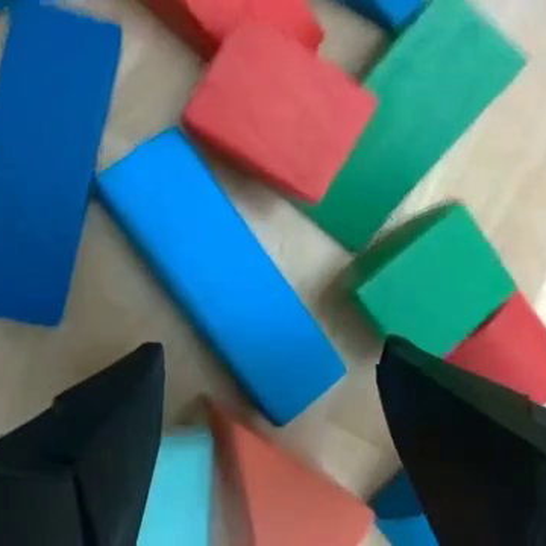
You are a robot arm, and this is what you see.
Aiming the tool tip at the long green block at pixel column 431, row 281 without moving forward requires 4.3 cm right and 1.0 cm up.
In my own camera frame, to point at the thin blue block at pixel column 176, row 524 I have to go down.
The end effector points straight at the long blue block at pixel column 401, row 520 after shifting 3.6 cm right and 4.9 cm down.
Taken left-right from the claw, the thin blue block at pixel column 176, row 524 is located 2.1 cm left.
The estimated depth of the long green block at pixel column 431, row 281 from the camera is 12.7 cm.
